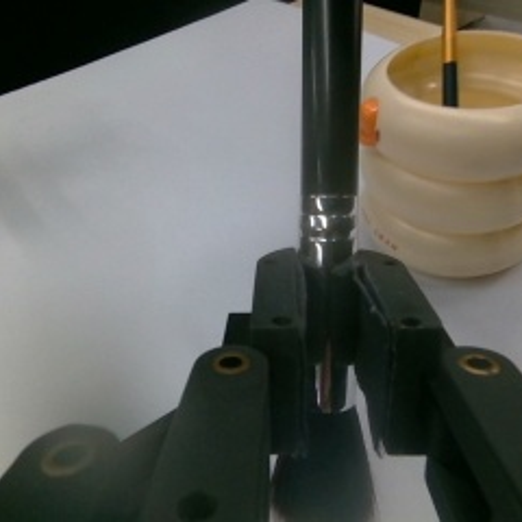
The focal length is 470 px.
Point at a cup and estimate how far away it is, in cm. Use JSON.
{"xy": [462, 164], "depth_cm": 19.7}
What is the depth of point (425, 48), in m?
0.243
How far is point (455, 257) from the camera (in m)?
0.239
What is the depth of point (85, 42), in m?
1.019
